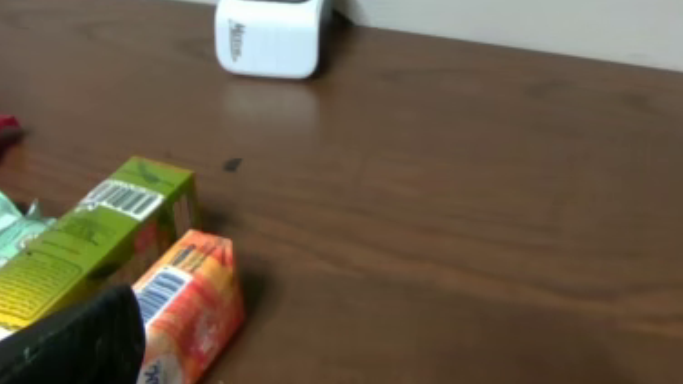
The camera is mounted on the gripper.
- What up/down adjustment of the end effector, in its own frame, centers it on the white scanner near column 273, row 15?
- Down 2.1 inches.
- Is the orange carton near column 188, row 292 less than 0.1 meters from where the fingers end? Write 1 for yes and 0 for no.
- 0
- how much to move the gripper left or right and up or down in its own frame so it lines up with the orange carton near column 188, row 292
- Left 3.9 inches, down 3.6 inches.
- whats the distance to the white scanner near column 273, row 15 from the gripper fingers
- ~16.9 inches.
